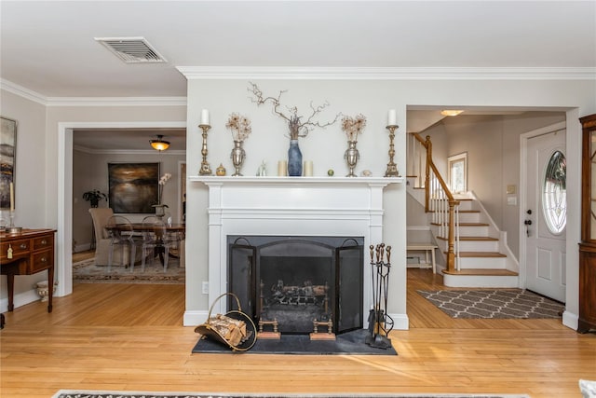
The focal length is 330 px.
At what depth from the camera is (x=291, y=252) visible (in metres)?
2.94

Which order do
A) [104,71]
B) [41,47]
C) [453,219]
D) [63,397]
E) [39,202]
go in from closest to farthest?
[63,397], [41,47], [104,71], [39,202], [453,219]

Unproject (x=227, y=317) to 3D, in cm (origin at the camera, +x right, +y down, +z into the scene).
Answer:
(-61, 102, 282)

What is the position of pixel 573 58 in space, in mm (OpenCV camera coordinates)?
(2383, -1217, 2840)

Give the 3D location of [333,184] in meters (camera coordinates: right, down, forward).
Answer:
(0.33, -0.14, 2.99)

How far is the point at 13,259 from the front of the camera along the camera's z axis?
309 centimetres

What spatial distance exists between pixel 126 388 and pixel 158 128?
2.90 metres

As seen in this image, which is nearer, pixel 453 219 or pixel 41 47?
pixel 41 47

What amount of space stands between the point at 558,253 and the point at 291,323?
11.1ft

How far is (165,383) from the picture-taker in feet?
7.11

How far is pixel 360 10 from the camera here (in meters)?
2.14

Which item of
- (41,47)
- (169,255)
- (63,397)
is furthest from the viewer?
(169,255)

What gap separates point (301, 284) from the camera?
2930 millimetres

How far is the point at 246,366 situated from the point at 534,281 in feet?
13.1

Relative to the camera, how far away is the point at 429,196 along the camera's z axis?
6016 mm

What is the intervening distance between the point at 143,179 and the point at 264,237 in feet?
19.7

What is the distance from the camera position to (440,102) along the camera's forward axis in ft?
10.2

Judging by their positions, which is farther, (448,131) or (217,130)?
(448,131)

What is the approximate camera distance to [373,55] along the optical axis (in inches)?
110

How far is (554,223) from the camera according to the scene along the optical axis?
4.02 meters

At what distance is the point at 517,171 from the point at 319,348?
3.85m

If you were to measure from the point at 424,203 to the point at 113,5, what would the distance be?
5.47m

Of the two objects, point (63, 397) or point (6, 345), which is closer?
point (63, 397)
